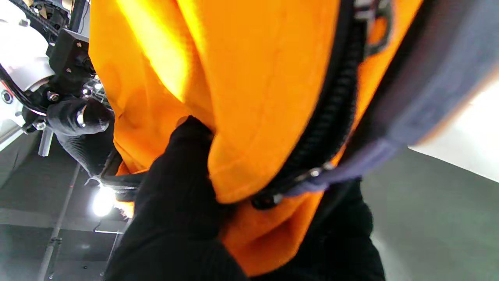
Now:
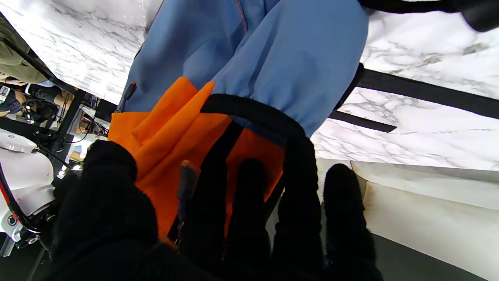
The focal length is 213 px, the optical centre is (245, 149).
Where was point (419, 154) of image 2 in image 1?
out of view
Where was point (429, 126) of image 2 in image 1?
out of view
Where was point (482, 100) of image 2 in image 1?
out of view
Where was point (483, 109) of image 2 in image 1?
out of view
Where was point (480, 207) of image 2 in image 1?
out of view
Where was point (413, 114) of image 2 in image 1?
out of view
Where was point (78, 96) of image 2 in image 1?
out of view
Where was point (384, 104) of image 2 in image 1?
out of view
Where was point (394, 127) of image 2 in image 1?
out of view
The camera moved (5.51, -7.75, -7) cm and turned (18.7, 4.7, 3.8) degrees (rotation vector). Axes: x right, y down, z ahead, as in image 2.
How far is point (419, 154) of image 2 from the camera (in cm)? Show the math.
In image 1: out of view, so can't triangulate
Depth ≈ 34.0 cm
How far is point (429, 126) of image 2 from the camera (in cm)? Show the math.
In image 1: out of view, so can't triangulate
Depth ≈ 25.9 cm
